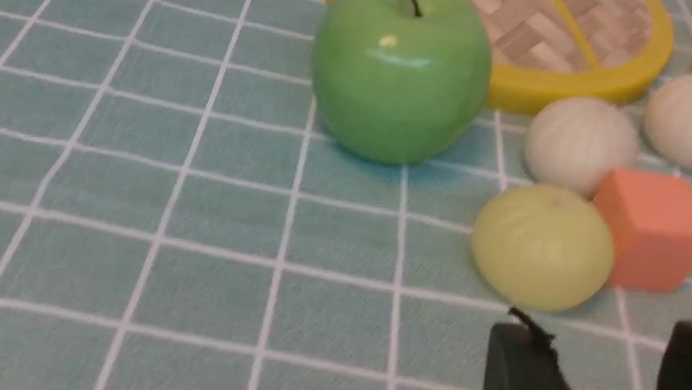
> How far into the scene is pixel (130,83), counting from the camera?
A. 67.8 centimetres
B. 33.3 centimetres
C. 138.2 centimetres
B. 33.3 centimetres
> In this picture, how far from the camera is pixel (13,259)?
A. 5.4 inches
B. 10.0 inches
B. 10.0 inches
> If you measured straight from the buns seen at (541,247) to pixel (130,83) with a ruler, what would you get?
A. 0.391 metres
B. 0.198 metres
B. 0.198 metres
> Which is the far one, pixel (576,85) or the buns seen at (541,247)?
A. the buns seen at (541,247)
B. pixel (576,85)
B. pixel (576,85)
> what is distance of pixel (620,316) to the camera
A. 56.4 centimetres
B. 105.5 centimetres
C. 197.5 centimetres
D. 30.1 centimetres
D. 30.1 centimetres
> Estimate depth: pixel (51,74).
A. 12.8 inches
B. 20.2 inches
A. 12.8 inches
